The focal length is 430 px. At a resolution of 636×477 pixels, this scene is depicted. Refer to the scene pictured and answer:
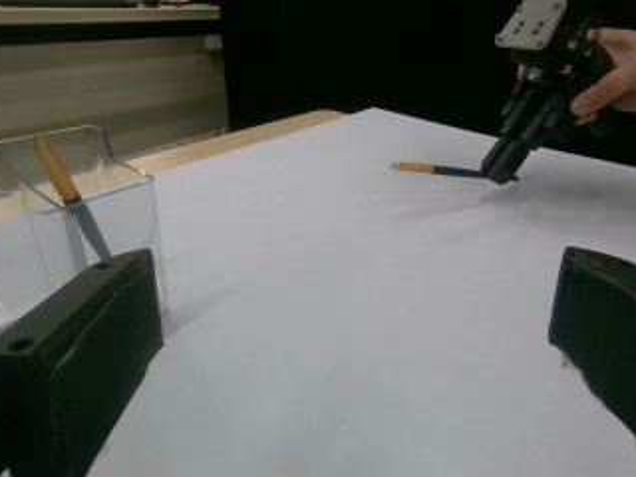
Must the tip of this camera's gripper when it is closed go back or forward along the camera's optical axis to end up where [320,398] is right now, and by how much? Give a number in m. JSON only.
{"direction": "forward", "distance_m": 0.100}

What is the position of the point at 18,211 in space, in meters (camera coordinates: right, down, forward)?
(-0.120, -0.011, 0.170)

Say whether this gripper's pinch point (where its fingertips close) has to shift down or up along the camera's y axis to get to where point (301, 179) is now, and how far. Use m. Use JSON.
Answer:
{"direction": "up", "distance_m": 0.069}

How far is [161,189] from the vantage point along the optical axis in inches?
16.13

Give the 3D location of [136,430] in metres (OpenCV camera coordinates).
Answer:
(-0.082, 0.087, 0.192)

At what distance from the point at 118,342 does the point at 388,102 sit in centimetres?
148.6

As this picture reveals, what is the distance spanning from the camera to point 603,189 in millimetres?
470

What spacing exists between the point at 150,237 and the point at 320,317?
0.111m

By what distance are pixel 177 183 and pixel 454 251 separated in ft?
0.877

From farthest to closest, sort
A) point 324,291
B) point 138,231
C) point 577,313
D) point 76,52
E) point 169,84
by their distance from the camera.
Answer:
point 169,84 → point 76,52 → point 324,291 → point 138,231 → point 577,313

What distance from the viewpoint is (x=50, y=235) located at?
7.23 inches

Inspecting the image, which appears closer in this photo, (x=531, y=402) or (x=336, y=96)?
(x=531, y=402)

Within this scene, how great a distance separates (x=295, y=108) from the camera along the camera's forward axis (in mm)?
1705

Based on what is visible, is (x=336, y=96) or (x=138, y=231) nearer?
(x=138, y=231)

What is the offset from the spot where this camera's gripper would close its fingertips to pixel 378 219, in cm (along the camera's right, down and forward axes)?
(4.5, -2.4, 27.1)

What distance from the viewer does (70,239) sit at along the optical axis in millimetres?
191

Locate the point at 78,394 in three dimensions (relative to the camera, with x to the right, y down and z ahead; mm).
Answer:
(-35, 23, 63)

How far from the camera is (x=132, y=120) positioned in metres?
1.606

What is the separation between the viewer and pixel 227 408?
205 mm

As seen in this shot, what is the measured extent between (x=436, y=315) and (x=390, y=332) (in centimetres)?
3.7

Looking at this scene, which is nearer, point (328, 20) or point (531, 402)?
point (531, 402)

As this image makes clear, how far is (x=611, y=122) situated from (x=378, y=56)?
110.8 cm

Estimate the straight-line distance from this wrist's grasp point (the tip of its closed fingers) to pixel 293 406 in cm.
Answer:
12.3

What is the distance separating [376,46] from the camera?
140.6 centimetres

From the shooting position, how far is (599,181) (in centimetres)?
48.8

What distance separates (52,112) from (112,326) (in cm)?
158.2

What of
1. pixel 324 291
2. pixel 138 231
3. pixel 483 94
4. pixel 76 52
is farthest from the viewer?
pixel 76 52
